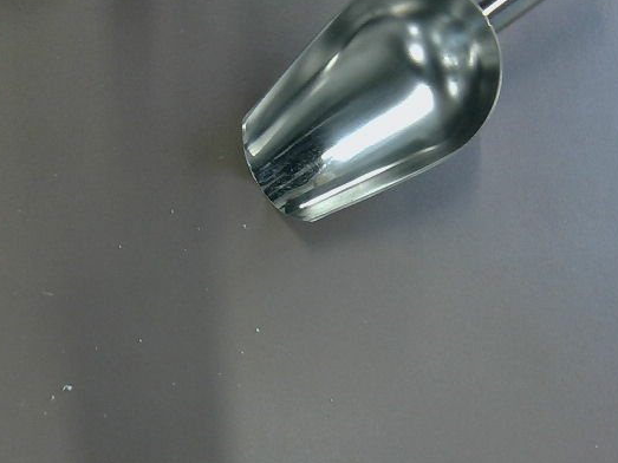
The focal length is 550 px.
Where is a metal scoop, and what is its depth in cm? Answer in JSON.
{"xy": [371, 105], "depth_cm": 30.4}
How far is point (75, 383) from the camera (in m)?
0.330
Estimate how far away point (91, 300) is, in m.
0.329
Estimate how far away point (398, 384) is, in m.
0.333
